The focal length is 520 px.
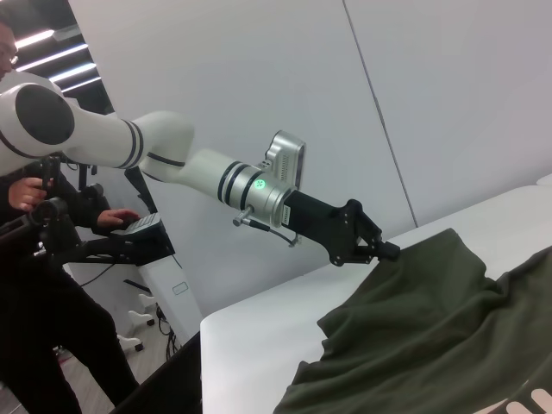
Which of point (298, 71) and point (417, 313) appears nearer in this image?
point (417, 313)

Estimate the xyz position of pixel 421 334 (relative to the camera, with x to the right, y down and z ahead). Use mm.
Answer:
(136, 123, 512)

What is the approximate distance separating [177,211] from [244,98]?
22.0 centimetres

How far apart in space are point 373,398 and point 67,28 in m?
5.650

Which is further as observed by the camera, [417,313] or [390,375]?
[417,313]

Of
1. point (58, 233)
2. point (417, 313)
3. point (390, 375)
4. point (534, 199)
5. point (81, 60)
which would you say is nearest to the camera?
point (390, 375)

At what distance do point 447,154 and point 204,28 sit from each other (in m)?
0.464

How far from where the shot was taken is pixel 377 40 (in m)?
0.878

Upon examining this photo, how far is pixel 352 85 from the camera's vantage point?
2.903ft

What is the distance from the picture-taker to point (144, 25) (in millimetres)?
838

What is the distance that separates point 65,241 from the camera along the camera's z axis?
5.434ft

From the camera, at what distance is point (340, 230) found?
59.2 centimetres

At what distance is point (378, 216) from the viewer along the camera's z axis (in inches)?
36.41

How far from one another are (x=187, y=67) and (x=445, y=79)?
436mm

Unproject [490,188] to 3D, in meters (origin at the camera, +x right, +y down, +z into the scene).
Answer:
(0.372, -0.036, 0.938)

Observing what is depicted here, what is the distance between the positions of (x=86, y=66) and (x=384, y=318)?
5.424m

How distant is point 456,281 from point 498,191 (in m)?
0.444

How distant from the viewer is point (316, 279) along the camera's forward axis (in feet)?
2.777

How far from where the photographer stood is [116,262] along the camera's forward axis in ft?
5.940

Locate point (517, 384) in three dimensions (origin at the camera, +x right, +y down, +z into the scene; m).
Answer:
(0.176, 0.131, 0.392)

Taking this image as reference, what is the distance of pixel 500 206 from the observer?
85.1 cm

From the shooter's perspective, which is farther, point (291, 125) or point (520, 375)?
point (291, 125)

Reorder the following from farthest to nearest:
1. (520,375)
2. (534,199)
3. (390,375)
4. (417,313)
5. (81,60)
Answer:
(81,60) > (534,199) > (417,313) > (390,375) > (520,375)
